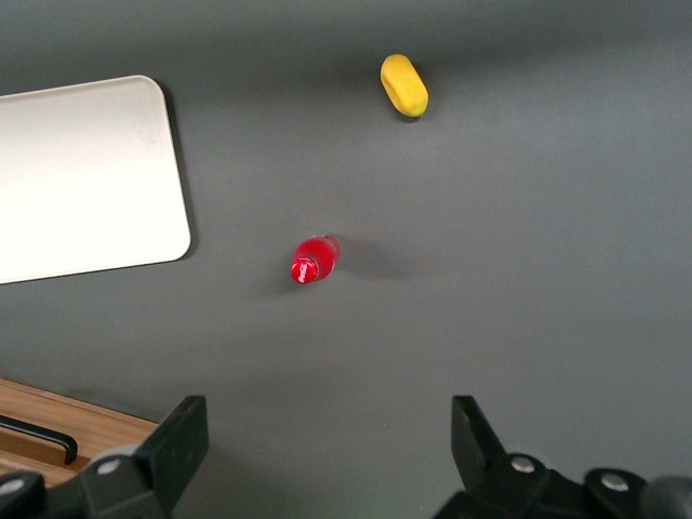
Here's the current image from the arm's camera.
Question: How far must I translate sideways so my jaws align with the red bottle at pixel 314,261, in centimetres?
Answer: About 3.3 cm to the left, I think.

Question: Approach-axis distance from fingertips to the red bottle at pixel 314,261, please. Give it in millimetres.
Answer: The red bottle at pixel 314,261: 318 mm.

